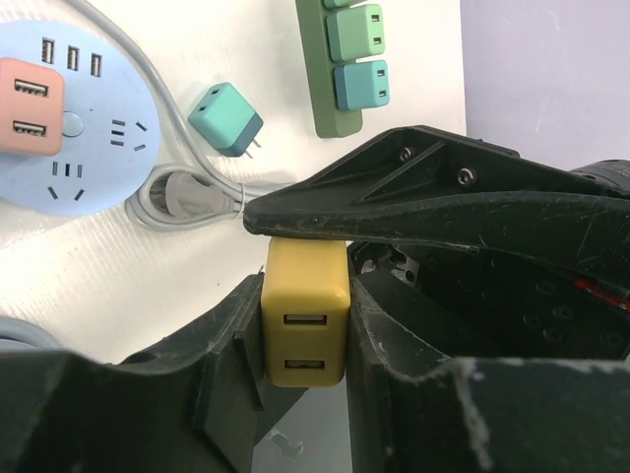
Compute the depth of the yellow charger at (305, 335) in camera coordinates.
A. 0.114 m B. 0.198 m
A

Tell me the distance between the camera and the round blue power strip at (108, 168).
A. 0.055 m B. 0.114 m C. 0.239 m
C

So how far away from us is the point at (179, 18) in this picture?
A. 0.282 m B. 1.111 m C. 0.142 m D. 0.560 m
A

